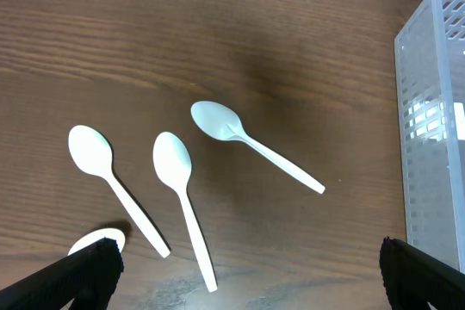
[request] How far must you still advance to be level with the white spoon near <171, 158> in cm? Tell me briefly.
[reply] Estimated 19.1 centimeters.
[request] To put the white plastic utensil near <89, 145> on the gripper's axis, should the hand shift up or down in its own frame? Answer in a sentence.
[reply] In gripper coordinates, the vertical direction toward the white plastic utensil near <89, 145> is down.
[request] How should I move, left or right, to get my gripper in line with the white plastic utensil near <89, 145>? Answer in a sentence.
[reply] Pretty sure it's left.
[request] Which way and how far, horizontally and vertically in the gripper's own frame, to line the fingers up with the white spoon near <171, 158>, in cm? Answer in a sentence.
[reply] The sideways and vertical offset from the gripper's axis to the white spoon near <171, 158> is 7.9 centimeters to the left and 5.9 centimeters down.
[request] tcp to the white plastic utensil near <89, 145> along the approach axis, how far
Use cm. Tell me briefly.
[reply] 19.5 centimeters more.
